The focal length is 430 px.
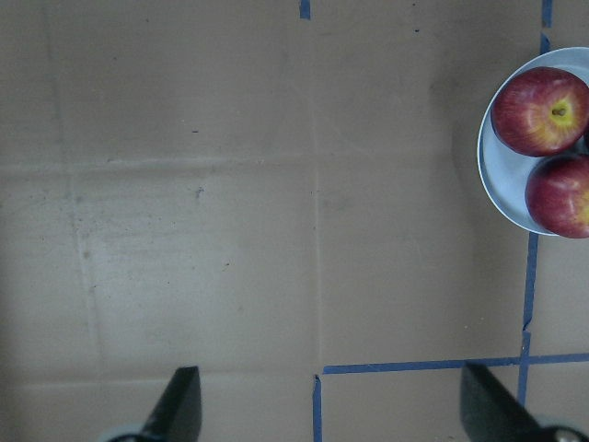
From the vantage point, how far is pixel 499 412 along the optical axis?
0.383ft

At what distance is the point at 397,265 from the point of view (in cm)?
46.0

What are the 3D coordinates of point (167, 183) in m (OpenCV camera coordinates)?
(-0.131, -0.040, 0.438)

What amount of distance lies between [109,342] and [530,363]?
47.4 cm

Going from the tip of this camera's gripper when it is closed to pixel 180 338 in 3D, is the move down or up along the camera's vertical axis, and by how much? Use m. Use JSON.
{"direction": "down", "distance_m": 0.070}

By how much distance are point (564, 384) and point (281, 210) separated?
0.385 m

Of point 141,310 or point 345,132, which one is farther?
point 141,310

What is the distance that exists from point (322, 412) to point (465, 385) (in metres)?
0.387

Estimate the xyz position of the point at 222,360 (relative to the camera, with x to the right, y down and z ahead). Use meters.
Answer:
(-0.082, 0.154, 0.476)

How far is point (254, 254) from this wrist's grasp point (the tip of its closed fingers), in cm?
30.0

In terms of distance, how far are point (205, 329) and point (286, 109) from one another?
25.0 centimetres

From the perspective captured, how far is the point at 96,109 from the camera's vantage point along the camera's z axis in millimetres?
423

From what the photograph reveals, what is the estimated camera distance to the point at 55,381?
0.475m

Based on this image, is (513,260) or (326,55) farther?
(513,260)

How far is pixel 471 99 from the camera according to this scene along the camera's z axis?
42.9cm

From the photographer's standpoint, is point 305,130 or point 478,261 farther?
point 478,261

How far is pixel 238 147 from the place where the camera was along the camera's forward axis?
0.433 m

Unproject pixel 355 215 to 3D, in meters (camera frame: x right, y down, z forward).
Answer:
(0.063, -0.007, 0.449)

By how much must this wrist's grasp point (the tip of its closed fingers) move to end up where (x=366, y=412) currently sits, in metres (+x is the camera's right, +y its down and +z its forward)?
(0.070, 0.162, 0.332)

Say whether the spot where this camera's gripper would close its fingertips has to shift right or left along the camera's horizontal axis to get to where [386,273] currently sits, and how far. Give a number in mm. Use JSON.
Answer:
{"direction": "right", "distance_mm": 85}

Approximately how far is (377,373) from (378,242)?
152 mm

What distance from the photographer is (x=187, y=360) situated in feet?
1.557

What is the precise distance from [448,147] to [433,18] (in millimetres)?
126

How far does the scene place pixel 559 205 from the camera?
1.283 feet

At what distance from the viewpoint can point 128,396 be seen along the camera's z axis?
481 mm
